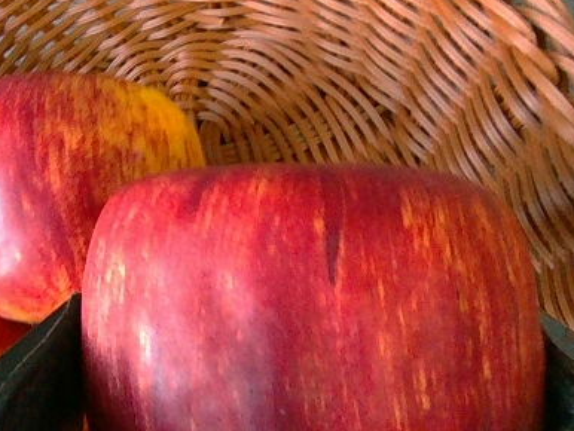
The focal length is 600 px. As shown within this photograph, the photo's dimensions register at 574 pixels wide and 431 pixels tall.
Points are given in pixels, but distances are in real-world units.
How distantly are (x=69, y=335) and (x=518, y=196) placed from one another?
0.396 ft

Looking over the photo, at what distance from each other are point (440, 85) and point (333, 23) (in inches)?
1.90

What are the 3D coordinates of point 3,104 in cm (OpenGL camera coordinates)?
(-6.7, 2.6, -13.5)

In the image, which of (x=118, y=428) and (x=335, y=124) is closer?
(x=118, y=428)

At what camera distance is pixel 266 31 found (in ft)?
0.722

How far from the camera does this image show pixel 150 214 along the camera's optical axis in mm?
83

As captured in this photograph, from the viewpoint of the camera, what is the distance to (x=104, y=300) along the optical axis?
0.274 feet

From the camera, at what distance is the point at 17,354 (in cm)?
7.8

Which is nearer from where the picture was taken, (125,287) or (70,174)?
(125,287)

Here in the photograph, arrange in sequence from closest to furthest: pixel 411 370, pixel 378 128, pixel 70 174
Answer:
pixel 411 370
pixel 70 174
pixel 378 128

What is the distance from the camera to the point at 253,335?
7.3cm

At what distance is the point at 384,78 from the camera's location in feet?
0.656

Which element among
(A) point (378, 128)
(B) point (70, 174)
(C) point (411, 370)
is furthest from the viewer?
(A) point (378, 128)

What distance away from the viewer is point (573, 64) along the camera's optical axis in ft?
0.457

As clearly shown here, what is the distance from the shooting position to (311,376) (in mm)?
72

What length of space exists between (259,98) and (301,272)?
14.9cm

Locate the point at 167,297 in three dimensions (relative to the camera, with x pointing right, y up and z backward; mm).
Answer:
(-16, -11, -77)

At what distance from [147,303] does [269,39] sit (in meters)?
0.162

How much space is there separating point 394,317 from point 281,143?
139mm

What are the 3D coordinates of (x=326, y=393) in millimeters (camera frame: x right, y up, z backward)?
(5, -21, -72)

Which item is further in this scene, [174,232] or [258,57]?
[258,57]

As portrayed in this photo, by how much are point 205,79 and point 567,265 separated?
135mm

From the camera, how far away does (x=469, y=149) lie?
173 mm
